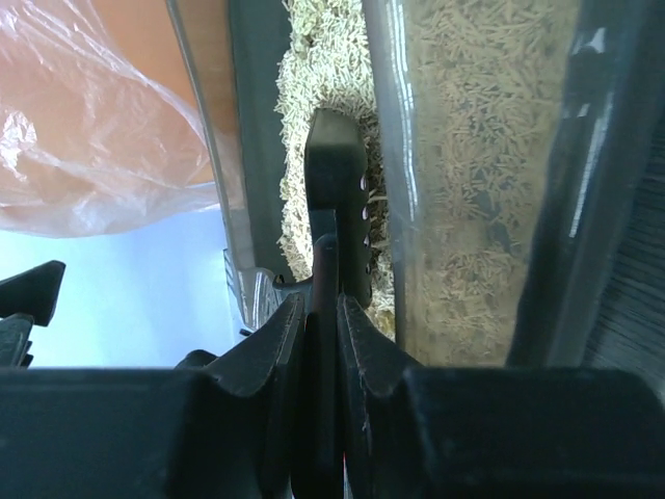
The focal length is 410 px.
camera range to the surface at [314, 324] = 12.5cm
depth to the surface at [108, 251] = 69.9cm
camera range to the surface at [348, 47] = 22.6cm
point-to-point distance the surface at [591, 123]–the surface at [314, 324] = 8.6cm
distance from the surface at [108, 251] to the surface at [348, 47] = 62.2cm
the surface at [591, 123] camera depth = 8.0cm
the surface at [114, 131] camera distance = 26.6cm
the surface at [602, 250] camera depth = 8.9cm
